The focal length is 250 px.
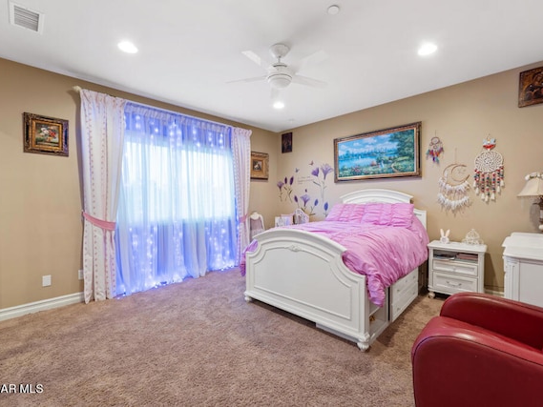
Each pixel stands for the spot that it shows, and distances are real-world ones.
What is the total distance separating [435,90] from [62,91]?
446 centimetres

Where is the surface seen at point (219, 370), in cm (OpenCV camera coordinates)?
(-36, 115, 172)

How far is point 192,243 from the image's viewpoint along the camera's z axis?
3740 millimetres

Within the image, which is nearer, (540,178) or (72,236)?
(540,178)

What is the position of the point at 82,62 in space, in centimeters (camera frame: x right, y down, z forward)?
(-191, -143, 255)

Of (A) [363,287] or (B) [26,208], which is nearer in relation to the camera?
(A) [363,287]

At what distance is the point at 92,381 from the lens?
5.35 ft

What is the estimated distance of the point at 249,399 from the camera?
1.46 metres

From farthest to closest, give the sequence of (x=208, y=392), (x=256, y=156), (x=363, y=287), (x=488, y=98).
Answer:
(x=256, y=156) > (x=488, y=98) > (x=363, y=287) > (x=208, y=392)

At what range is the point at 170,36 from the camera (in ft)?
7.01

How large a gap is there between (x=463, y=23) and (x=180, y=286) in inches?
157

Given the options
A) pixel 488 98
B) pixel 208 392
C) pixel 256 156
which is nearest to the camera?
pixel 208 392

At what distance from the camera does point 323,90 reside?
318 cm

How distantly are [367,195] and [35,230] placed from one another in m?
4.12

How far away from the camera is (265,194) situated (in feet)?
16.3

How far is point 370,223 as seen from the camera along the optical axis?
3303 mm

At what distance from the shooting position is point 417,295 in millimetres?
2933

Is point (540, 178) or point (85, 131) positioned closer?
point (540, 178)

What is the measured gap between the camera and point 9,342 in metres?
2.07

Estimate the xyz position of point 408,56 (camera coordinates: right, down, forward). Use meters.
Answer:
(1.35, -1.44, 2.41)

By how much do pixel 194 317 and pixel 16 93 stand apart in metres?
2.88

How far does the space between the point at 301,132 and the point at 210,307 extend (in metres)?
3.48

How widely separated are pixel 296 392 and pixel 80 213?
293 cm
